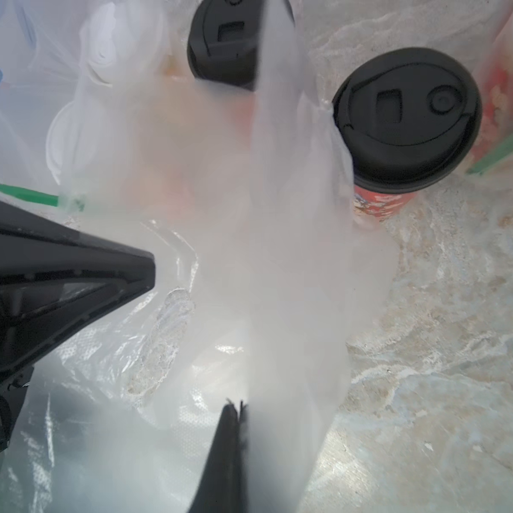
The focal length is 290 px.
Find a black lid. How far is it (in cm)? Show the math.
Pixel: (406, 102)
Edges: (389, 52), (432, 184)
Apparent size = sqrt((432 - 389)^2 + (184 - 52)^2) = 139 px
Real size ≈ 8.2 cm
Depth = focal length * real size / apparent size = 290 * 8.2 / 139 = 17.1 cm
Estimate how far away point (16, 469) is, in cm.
42.0
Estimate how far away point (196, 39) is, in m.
0.23
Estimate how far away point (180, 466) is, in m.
0.37
